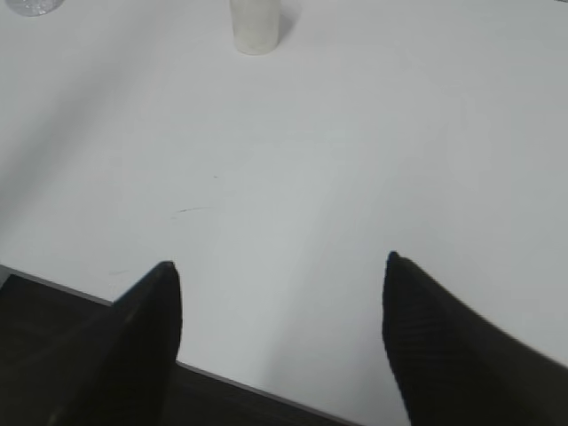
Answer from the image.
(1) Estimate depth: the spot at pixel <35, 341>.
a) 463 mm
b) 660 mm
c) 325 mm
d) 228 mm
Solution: c
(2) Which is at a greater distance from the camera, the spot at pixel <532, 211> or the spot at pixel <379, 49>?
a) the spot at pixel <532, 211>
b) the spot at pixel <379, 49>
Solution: b
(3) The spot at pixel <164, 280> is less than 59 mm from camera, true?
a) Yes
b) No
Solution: b
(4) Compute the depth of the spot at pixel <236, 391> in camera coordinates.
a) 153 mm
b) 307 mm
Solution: b
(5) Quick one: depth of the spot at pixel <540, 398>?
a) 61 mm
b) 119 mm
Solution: a
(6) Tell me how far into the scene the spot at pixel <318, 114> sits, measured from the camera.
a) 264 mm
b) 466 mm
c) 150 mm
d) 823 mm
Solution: b
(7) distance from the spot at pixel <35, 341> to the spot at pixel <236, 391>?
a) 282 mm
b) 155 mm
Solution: b
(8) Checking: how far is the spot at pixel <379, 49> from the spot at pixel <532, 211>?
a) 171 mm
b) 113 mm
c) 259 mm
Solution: c
